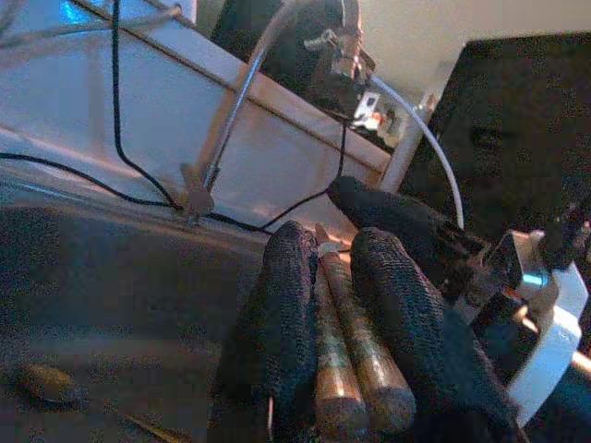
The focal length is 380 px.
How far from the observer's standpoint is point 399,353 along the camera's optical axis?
6.2cm

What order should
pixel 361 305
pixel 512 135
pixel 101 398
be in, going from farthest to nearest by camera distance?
pixel 512 135
pixel 101 398
pixel 361 305

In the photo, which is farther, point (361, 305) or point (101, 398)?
point (101, 398)

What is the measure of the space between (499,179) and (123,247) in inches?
20.09

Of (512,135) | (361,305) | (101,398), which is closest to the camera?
(361,305)

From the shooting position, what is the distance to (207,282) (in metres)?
0.531

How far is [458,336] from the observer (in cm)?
6.2

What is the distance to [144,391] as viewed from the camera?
45.6cm

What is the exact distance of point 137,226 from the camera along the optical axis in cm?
45.8

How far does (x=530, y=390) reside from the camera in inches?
4.37

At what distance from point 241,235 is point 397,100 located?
1.032ft

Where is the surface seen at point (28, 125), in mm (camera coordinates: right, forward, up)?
(-320, 446, 120)

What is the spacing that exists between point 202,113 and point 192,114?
1.6cm

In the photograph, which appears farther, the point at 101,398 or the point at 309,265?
the point at 101,398

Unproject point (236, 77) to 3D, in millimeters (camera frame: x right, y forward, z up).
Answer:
(-81, 537, 215)

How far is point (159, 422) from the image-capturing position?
0.427m

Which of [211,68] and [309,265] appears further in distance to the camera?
[211,68]

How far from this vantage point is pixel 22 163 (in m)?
0.444

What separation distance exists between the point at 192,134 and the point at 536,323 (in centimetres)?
51.2

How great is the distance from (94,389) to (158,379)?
0.079 m

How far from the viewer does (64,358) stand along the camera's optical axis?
427 millimetres

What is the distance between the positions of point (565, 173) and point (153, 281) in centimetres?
53.7

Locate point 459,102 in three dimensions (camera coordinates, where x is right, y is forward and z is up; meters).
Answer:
(0.273, 0.594, 0.199)
